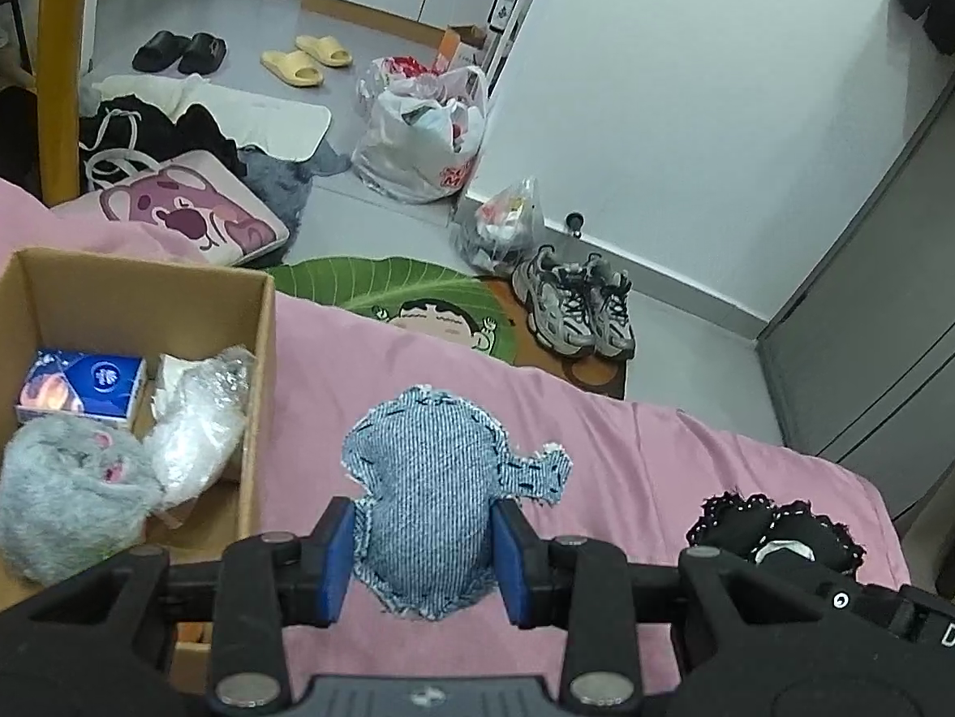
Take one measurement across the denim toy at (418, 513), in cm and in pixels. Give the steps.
True size ≈ 5.3 cm
Edges: (365, 583), (491, 417)
Size in the image = √((491 - 365)² + (583 - 417)²) = 208 px
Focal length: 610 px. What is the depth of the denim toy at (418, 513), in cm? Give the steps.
Depth = focal length · true size / size in the image = 610 · 5.3 / 208 = 15.5 cm
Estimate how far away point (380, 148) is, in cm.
128.0
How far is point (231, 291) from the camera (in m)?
0.305
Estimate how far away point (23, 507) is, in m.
0.203
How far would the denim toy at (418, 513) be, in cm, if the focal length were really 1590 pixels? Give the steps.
Depth = focal length · true size / size in the image = 1590 · 5.3 / 208 = 40.5 cm
